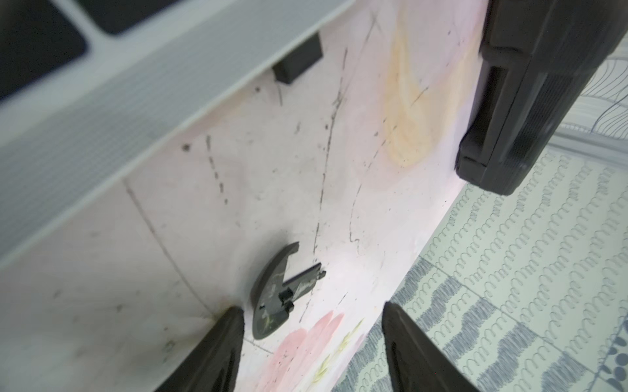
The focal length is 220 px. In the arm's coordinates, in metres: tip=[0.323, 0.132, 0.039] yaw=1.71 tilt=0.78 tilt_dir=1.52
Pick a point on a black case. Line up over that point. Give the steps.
Black case: pixel (548, 41)
Going straight down, the gripper lands at: (282, 283)
Offset right in the picture ≈ 0.171 m
Offset up in the picture ≈ 0.091 m
Picture right, in the arm's axes = (cos(yaw), sin(yaw)) = (cos(1.71), sin(1.71)) = (-0.139, 0.990)
Picture up, in the arm's axes = (-sin(yaw), cos(yaw)) = (-0.990, -0.139)
Move = offset right × picture right + offset up × picture up = 0.171 × (-0.139, 0.990) + 0.091 × (-0.990, -0.139) = (-0.114, 0.157) m
New position = tip + move = (0.323, 0.132) + (-0.114, 0.157) = (0.209, 0.289) m
Distance to move = √((-0.114)² + 0.157²) = 0.194 m
Lined up before moving (within 0.02 m)? 0.194 ≥ 0.02, so no
